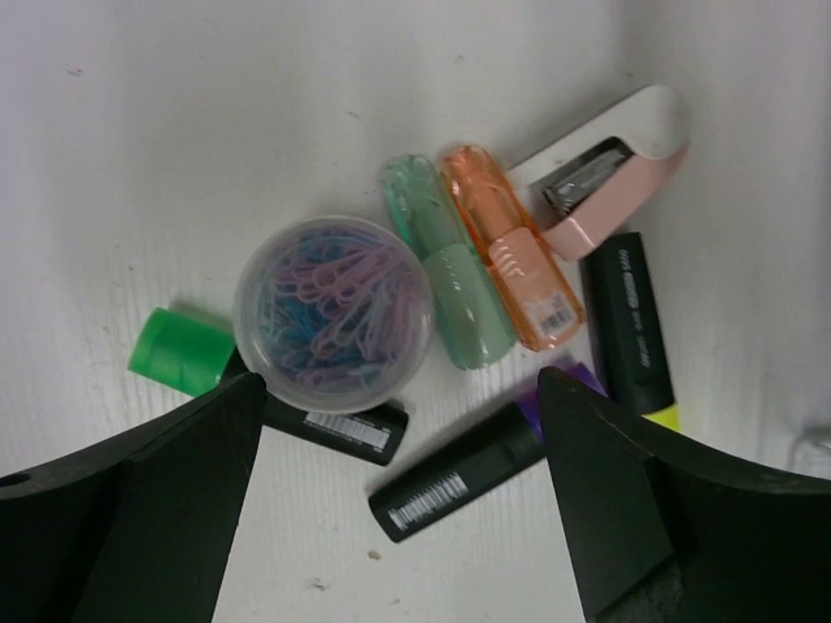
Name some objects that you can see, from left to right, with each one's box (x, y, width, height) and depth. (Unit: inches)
black marker: [129, 308, 280, 157]; 7.2 in
clear plastic object: [234, 217, 200, 197]; 6.3 in
black marker: [369, 363, 236, 180]; 8.0 in
green highlighter: [379, 156, 136, 214]; 7.7 in
orange highlighter: [441, 145, 143, 207]; 7.7 in
pink white stapler: [508, 86, 181, 175]; 7.2 in
black marker: [584, 232, 95, 199]; 7.9 in

